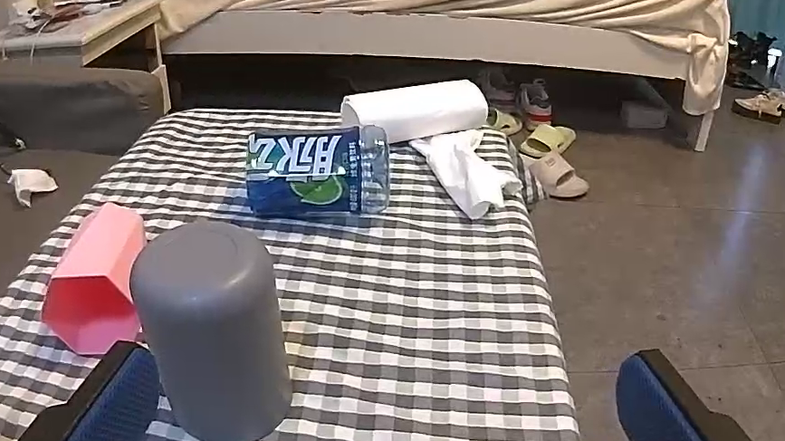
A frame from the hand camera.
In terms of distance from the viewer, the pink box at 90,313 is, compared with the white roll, closer.
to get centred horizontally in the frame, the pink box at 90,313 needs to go right.
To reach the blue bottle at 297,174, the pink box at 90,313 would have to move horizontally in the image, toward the right.
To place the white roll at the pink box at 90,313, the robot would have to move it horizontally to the left in the image.
